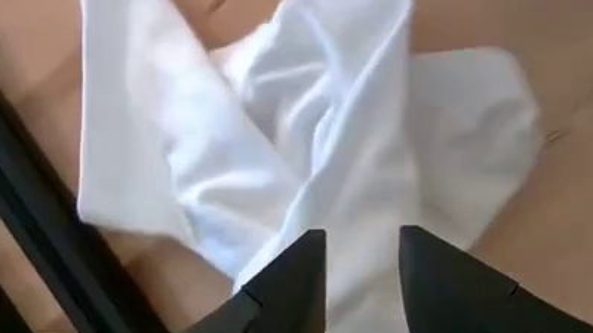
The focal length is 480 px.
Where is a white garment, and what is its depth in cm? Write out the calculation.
Position in the image: (285, 135)
Opposite edges: (82, 161), (495, 211)
Apparent size = sqrt((495 - 82)^2 + (211 - 161)^2) = 416 px
Real size: about 16.0 cm
Depth = focal length * real size / apparent size = 480 * 16.0 / 416 = 18.5 cm
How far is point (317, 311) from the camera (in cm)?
8.2
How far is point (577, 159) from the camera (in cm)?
18.6
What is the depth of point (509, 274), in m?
0.187
